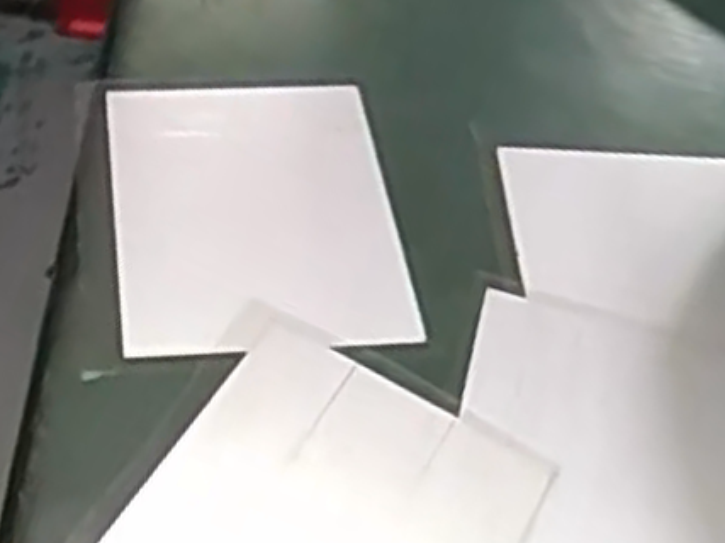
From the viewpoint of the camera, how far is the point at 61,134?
1.315m

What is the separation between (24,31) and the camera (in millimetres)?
1475

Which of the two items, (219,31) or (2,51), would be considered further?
(2,51)

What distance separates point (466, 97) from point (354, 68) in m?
0.037

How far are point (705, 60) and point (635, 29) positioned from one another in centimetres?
2.5

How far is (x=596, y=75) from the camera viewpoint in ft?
1.328

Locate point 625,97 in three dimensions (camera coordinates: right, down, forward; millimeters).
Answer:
(83, -56, 398)

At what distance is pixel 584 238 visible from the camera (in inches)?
14.18

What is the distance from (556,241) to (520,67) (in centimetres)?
7.5

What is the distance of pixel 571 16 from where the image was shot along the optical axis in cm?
42.6

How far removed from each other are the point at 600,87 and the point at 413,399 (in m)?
0.139

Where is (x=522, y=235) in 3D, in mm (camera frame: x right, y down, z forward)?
(45, -11, 358)

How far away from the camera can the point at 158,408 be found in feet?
1.000

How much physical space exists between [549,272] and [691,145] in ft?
0.245

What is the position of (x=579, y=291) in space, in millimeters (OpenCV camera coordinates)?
(59, 5, 346)

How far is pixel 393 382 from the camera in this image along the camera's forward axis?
320mm

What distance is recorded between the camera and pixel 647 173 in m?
0.378

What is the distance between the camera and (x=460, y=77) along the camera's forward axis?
0.399 metres

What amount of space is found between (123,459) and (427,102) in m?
0.158

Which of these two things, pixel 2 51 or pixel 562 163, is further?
pixel 2 51
